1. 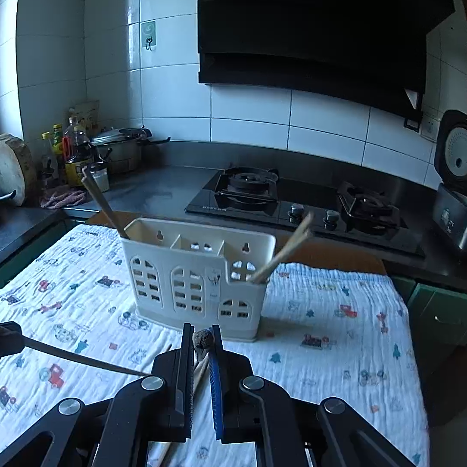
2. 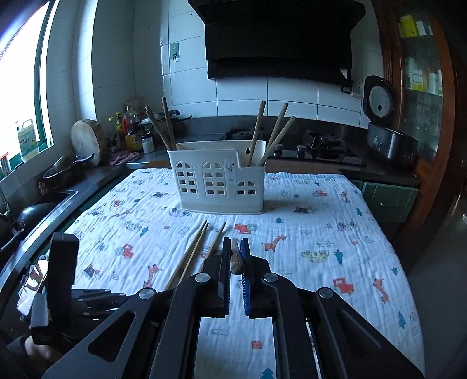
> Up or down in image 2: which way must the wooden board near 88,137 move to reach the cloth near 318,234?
down
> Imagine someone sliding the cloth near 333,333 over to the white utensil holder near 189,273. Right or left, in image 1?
left
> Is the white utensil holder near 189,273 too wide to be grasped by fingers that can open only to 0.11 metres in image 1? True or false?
true
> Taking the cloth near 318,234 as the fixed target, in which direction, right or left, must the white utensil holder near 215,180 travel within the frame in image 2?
right
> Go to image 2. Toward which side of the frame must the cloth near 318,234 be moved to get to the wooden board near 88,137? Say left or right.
left
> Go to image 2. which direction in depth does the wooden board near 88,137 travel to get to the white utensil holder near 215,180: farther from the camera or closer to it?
closer
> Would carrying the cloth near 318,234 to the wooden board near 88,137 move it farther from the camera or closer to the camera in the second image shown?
farther
